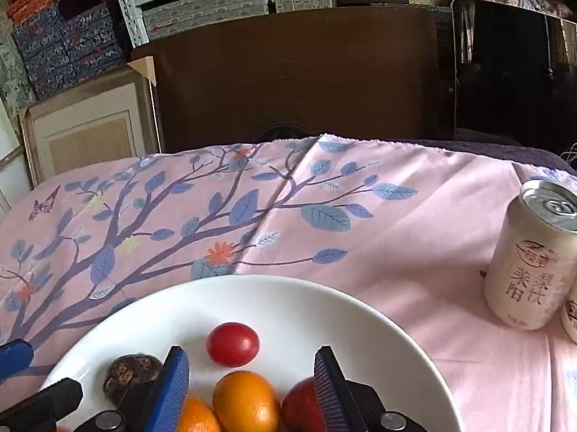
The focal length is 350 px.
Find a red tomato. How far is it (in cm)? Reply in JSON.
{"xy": [233, 342], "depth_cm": 20.3}
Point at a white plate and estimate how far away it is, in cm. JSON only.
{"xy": [295, 317], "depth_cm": 21.5}
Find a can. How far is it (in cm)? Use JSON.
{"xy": [542, 243], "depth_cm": 14.6}
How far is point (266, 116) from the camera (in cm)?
94.0
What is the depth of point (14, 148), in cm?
113.3
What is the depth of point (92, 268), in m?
0.327
